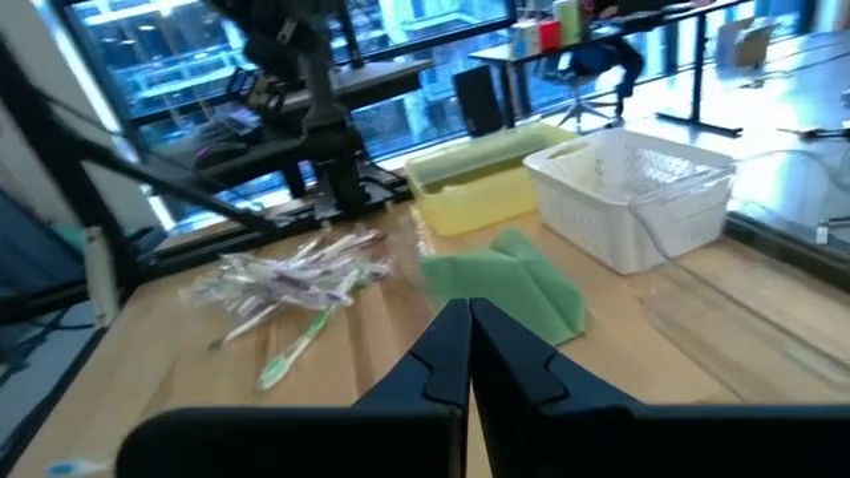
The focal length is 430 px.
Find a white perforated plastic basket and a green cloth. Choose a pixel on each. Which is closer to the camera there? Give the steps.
White perforated plastic basket: pixel (615, 170), depth ≈ 57.4 cm
Green cloth: pixel (506, 274), depth ≈ 43.1 cm
Compare the depths: 43.1 < 57.4
Answer: green cloth
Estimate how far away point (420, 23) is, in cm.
330.7
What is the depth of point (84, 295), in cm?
66.4
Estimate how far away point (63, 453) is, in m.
0.381
